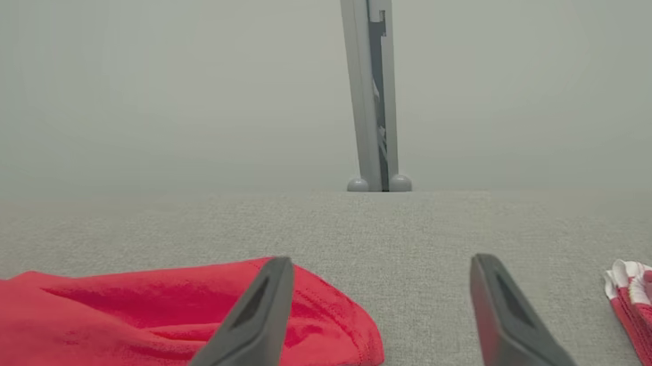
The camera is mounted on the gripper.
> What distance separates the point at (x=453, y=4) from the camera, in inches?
24.9 in
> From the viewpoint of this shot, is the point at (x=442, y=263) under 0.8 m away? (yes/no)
yes
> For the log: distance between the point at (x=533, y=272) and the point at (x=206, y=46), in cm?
60.6 cm
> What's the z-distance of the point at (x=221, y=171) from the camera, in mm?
824 mm
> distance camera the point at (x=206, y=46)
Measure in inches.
28.8 in
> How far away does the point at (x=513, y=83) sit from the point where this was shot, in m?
0.658 m
